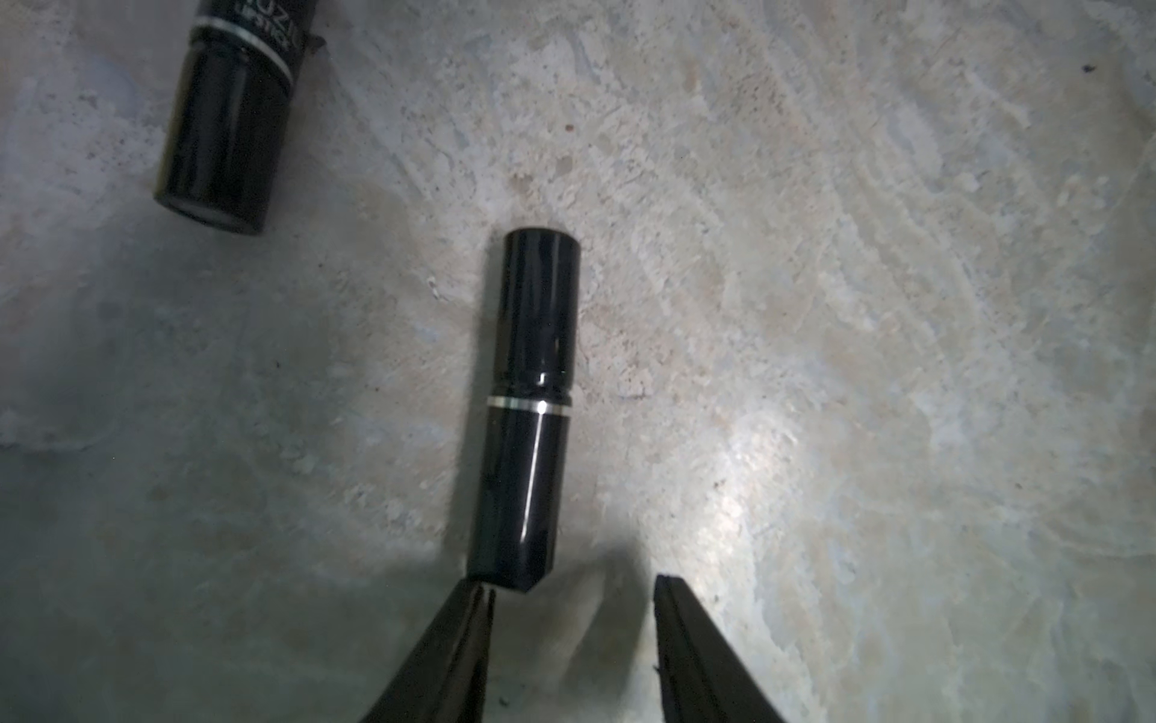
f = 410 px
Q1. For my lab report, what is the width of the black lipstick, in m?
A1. 0.019 m

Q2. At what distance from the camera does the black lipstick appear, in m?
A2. 0.093 m

